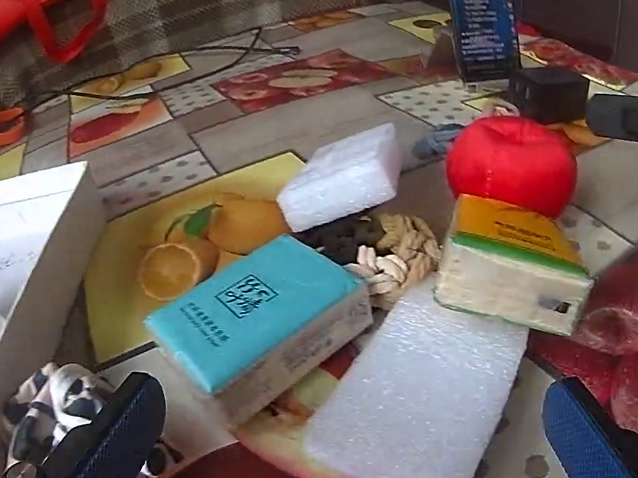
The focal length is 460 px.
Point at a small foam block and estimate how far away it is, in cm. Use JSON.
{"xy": [344, 178], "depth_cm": 19.6}
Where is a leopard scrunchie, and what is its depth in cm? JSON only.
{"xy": [54, 408], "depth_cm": 11.7}
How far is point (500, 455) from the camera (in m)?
0.139
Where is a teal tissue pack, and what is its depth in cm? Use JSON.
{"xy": [262, 319], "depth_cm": 15.5}
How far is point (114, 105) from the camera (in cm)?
43.3
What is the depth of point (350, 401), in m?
0.137
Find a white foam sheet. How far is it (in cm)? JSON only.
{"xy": [427, 387], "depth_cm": 14.0}
